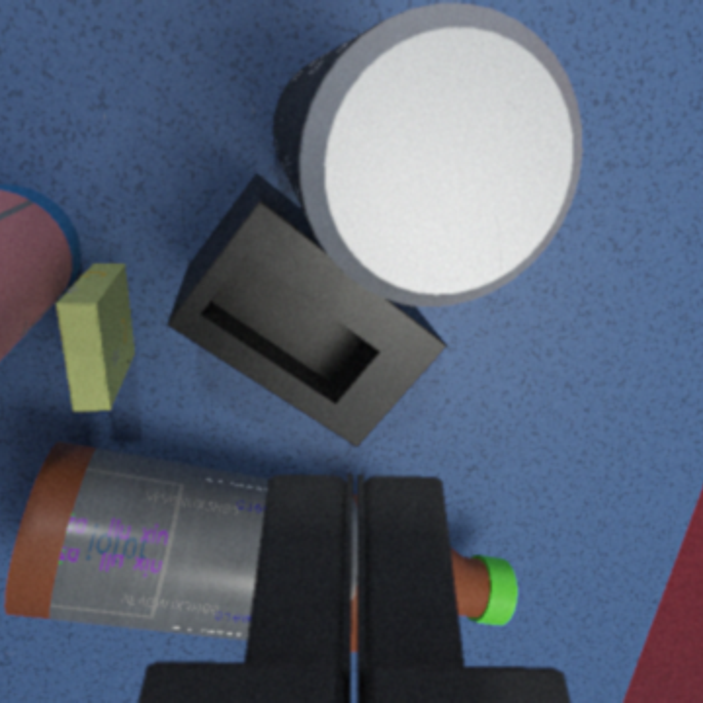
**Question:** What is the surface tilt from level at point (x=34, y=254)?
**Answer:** 90 deg

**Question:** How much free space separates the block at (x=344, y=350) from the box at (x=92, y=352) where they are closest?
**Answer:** 2.3 cm

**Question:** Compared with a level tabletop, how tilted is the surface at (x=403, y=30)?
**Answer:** 44 deg

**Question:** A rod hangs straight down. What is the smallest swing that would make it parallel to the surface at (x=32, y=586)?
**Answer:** 89 deg

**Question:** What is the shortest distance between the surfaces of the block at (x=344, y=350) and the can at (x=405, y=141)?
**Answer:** 0.6 cm

